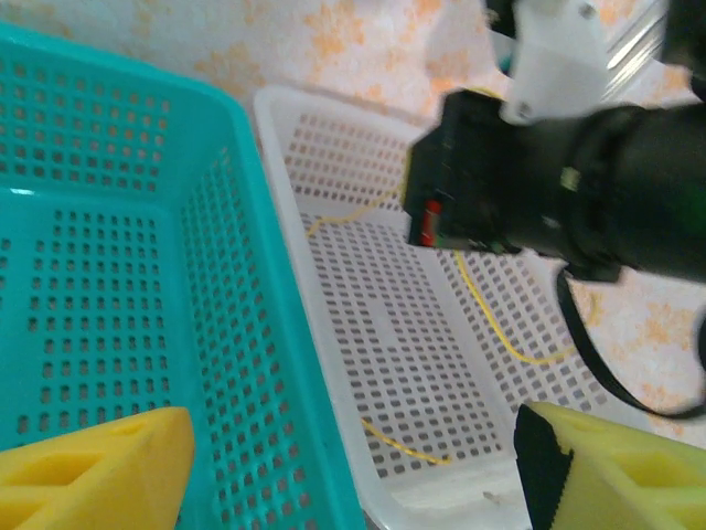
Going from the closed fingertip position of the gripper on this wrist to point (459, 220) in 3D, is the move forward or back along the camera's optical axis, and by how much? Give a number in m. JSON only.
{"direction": "forward", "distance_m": 0.089}

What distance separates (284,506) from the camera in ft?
0.647

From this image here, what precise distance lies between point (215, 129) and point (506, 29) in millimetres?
212

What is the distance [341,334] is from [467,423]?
13.2 cm

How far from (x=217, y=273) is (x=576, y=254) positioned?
0.210m

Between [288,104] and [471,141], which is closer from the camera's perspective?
[471,141]

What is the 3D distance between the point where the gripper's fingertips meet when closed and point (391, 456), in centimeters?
24.6

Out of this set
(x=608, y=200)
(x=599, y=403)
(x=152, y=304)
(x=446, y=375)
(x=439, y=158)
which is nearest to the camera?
(x=608, y=200)

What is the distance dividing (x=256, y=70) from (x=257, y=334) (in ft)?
0.796

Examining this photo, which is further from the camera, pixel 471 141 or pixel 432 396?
pixel 432 396

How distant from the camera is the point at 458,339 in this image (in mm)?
431

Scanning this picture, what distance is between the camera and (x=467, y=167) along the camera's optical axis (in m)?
0.179

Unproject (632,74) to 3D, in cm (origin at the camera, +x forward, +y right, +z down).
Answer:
(49.8, 33.1, -22.2)

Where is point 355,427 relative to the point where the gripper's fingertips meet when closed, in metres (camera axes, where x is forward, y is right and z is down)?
(0.108, 0.003, 0.041)

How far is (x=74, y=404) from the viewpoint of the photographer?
0.242 m

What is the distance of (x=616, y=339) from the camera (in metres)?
0.525

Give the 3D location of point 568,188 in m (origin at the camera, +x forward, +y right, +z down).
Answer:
(0.147, 0.076, -0.027)

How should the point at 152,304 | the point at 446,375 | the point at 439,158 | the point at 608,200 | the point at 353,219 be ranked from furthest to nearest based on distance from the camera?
the point at 353,219, the point at 446,375, the point at 152,304, the point at 439,158, the point at 608,200

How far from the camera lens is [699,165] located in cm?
11.4

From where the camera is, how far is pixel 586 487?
6.6 centimetres

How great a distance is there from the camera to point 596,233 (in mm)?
146

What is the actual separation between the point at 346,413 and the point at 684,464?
6.01 inches

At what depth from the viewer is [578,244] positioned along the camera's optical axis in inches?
5.99

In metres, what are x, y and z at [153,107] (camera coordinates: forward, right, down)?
(0.307, -0.138, -0.113)

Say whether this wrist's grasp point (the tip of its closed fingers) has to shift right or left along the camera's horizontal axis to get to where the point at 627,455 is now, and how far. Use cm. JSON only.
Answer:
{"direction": "right", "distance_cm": 4.4}

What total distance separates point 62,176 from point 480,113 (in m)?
0.294

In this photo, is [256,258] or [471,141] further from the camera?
[256,258]
